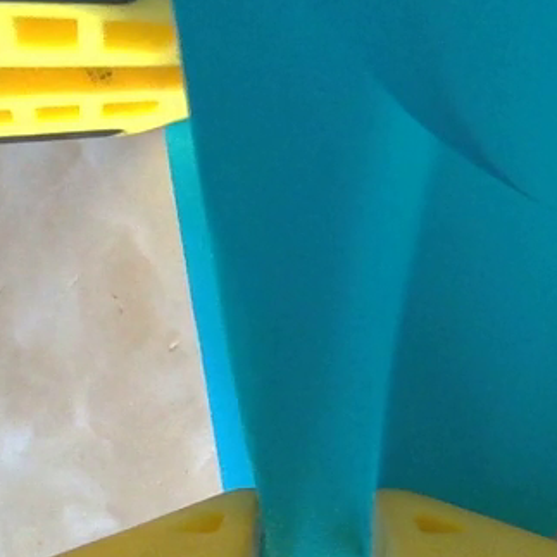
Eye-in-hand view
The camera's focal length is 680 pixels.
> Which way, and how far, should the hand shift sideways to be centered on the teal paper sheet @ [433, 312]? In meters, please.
It's 0.015 m right.
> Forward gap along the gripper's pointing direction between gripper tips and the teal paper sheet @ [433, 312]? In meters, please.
0.011 m or so.
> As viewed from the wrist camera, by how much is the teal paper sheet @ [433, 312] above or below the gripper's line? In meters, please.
Around 0.027 m up, I think.
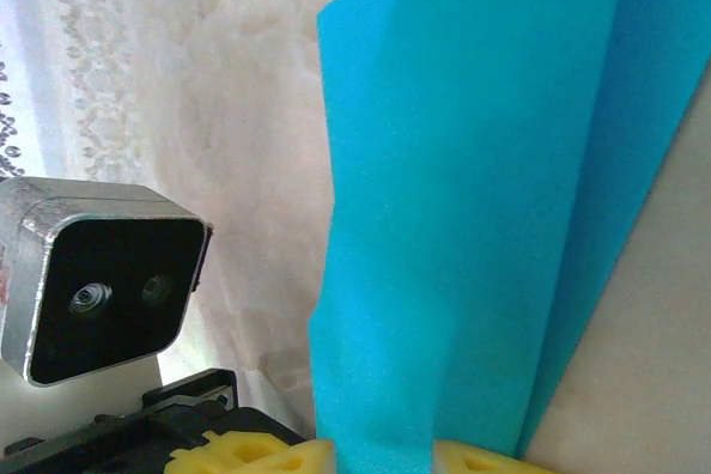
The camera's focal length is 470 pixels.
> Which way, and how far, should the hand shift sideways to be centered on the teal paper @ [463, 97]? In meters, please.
It's 0.013 m right.
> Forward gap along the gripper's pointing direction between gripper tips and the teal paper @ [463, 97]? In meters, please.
0.015 m or so.
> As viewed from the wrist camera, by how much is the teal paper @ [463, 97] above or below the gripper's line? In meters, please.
Around 0.067 m up, I think.
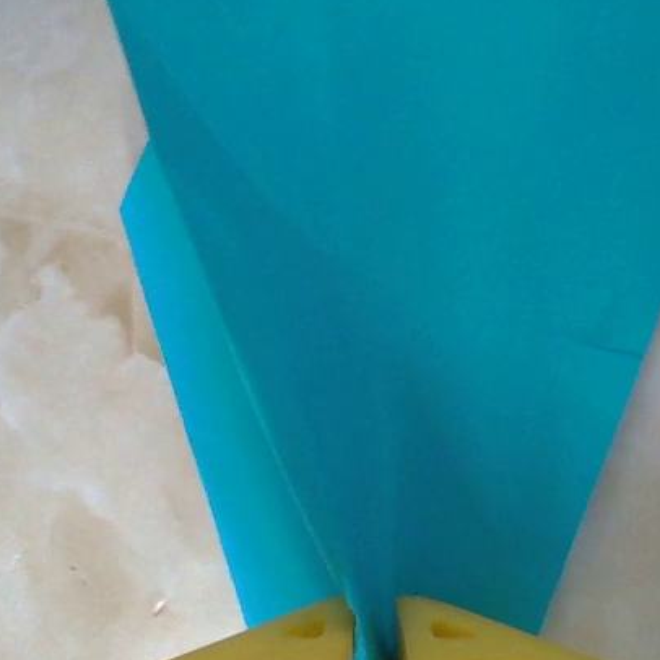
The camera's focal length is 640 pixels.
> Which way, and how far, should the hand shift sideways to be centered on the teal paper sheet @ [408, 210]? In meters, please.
It's 0.004 m right.
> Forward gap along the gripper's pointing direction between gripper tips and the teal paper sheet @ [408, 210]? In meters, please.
0.036 m or so.
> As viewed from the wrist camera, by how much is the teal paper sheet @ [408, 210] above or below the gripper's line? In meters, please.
Around 0.053 m up, I think.
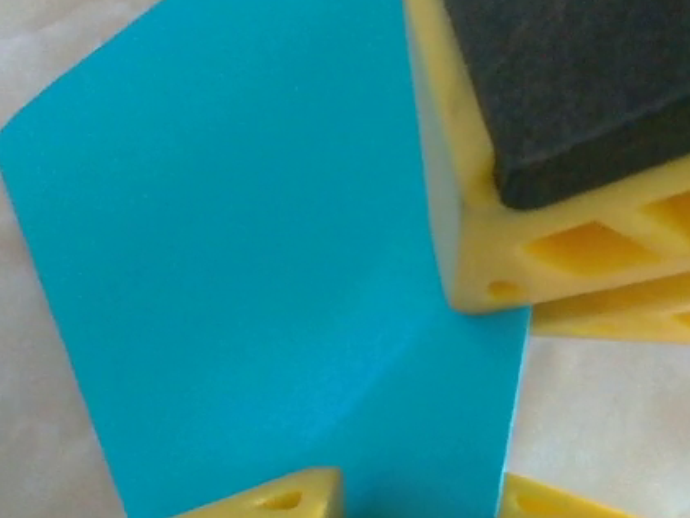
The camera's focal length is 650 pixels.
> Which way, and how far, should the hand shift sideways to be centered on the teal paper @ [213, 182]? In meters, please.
It's 0.038 m left.
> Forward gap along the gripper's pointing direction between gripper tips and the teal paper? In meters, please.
0.050 m or so.
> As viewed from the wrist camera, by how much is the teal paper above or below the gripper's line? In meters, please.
Around 0.032 m up, I think.
